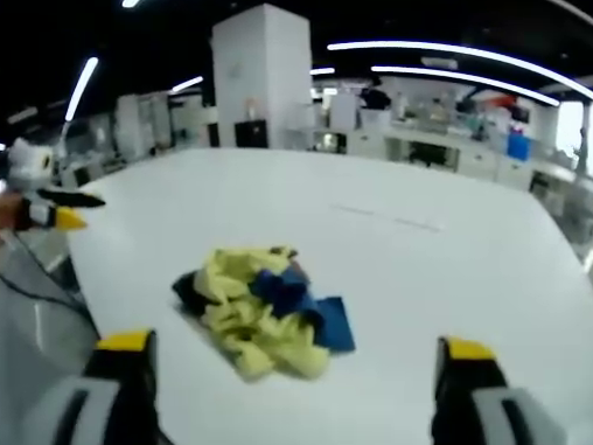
Query: depth of point (435, 333)
Roughly is fine. Tell me briefly.
Result: Roughly 25 cm.
Query: How much farther from the viewer is point (357, 113) than point (171, 376)? Roughly is fine. Tell me briefly.
Result: 222 cm farther.
Query: what is distance of point (178, 380) to the camera
Roughly is fine. Tell me briefly.
Result: It's 21 cm away.
Query: Let me check the distance from point (454, 270) to point (171, 376). Roughly is fine. Tell me briefly.
Result: approx 45 cm
Query: Is the distance from the camera to point (454, 270) smaller than the distance from the camera to point (215, 83)? (yes/no)
Result: Yes
Query: Tell me the distance from the viewpoint to point (355, 173). Roughly is fine. Tell me briefly.
Result: 92 cm or so.
Query: How far apart are point (215, 83) and point (355, 173) in real space, point to point? Roughly is fine. Tell me briefly.
Result: They're about 303 cm apart.
